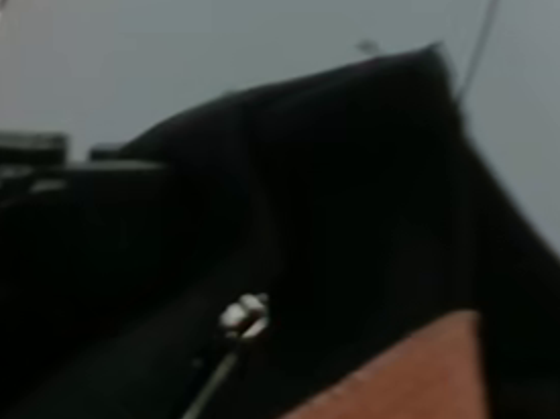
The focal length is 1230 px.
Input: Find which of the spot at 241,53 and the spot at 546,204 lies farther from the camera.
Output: spot at 241,53
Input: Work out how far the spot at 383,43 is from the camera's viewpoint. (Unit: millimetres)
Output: 709
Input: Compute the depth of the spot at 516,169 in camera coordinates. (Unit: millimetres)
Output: 635
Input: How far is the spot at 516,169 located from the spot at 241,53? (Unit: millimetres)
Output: 208
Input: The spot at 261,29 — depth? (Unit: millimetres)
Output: 761
